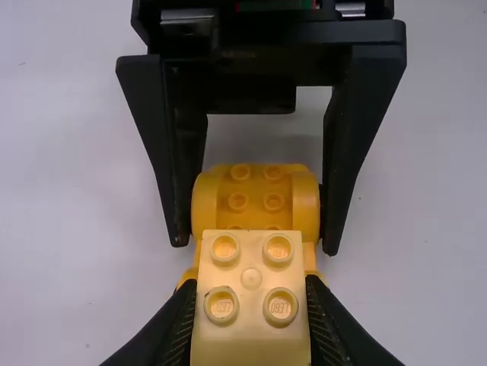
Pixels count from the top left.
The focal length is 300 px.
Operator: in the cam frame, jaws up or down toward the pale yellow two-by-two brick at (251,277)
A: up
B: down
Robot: A
